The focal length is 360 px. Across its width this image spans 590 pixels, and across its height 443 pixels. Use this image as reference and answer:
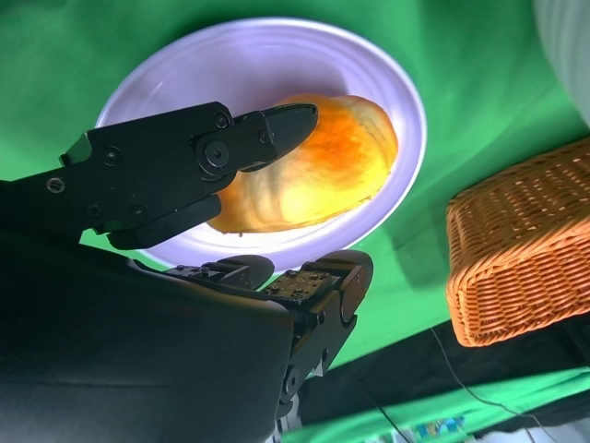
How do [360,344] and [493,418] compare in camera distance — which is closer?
[360,344]

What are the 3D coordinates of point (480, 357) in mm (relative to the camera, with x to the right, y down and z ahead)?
(368, 280, 724)

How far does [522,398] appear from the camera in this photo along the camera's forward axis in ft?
2.38

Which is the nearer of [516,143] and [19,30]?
[19,30]

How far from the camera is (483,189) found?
283mm

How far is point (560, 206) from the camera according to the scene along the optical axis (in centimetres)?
23.5

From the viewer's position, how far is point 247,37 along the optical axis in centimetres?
16.1

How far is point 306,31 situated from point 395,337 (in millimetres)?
433

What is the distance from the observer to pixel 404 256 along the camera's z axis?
346 mm

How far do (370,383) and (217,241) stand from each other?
2.156 feet

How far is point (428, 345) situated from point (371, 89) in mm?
703

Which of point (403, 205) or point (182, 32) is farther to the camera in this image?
point (403, 205)

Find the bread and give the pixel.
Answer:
(312, 176)

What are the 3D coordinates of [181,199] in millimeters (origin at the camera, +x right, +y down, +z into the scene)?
(-36, -6, 109)

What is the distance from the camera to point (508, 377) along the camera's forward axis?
691mm

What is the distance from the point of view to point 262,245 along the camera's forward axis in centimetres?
27.8

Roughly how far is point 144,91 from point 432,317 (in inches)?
17.21

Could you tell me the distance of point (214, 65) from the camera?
0.17 meters
